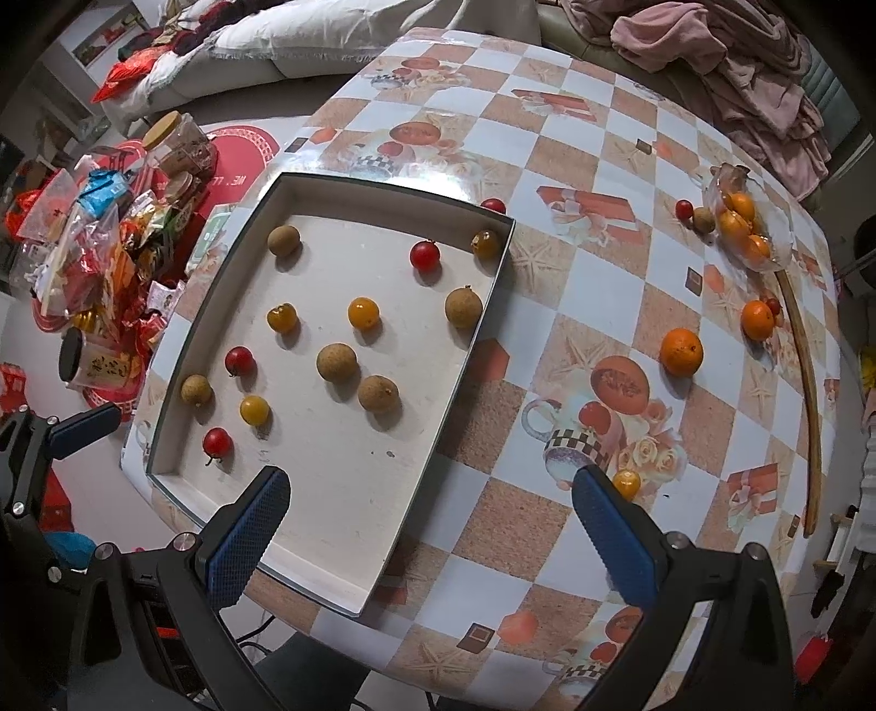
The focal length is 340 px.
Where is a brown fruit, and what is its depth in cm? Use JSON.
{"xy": [464, 307], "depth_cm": 21.2}
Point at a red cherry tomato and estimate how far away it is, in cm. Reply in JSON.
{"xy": [424, 252], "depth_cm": 22.7}
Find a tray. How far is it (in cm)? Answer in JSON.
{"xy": [354, 467], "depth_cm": 21.9}
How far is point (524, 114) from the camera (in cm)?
27.4
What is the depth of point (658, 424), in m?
0.211
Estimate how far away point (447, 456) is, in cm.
22.1
